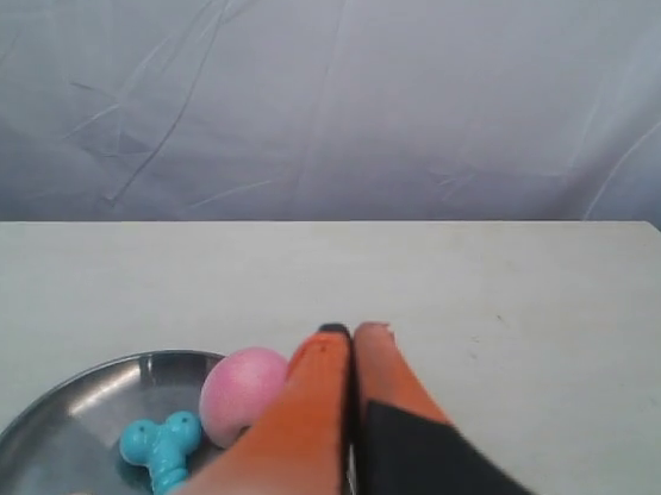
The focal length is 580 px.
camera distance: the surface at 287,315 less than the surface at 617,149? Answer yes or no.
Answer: yes
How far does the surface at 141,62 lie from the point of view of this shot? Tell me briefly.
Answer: Maybe 69.4 cm.
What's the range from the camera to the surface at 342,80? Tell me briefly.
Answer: The camera is 76.7 cm from the surface at 342,80.
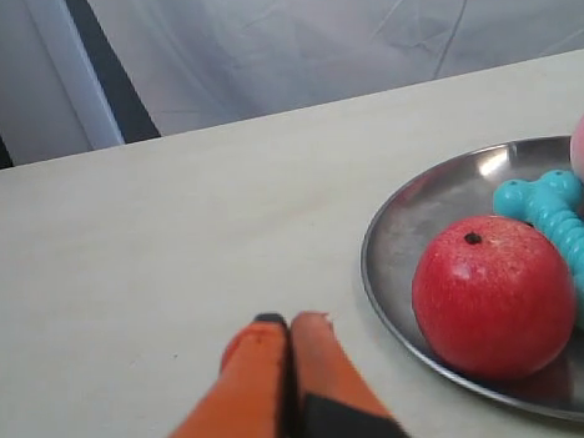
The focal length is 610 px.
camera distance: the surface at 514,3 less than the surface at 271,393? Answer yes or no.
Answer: no
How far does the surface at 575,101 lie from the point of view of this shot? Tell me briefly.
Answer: Maybe 56.7 cm.
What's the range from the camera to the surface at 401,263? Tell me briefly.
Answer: The camera is 41.4 cm from the surface at 401,263.
